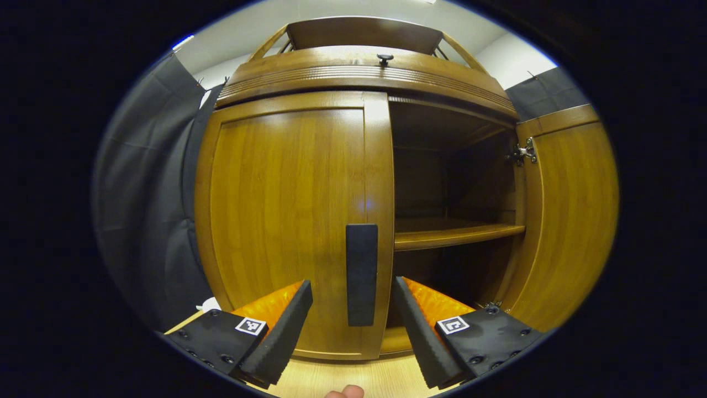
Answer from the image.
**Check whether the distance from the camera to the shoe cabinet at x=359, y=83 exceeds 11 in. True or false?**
false

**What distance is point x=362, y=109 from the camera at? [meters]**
0.201 m

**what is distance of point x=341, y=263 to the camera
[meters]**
0.203 m

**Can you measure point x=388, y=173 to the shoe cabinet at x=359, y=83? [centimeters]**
15.5 cm

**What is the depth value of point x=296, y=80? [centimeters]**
19.3 cm

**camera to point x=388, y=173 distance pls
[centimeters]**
20.3 cm

